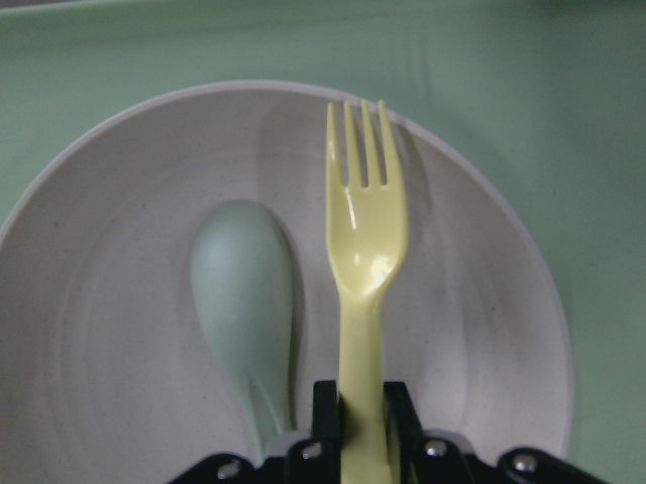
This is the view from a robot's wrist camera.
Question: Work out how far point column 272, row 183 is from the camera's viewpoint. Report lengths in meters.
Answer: about 0.165 m

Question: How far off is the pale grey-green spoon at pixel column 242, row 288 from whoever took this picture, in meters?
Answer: about 0.158 m

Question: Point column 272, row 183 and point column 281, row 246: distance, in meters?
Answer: about 0.023 m

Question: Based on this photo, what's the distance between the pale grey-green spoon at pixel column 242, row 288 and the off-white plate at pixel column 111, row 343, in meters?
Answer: about 0.060 m

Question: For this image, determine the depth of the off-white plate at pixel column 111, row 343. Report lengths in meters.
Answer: about 0.176 m

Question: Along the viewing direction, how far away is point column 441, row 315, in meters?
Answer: about 0.168 m

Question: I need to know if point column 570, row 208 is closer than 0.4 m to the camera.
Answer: yes

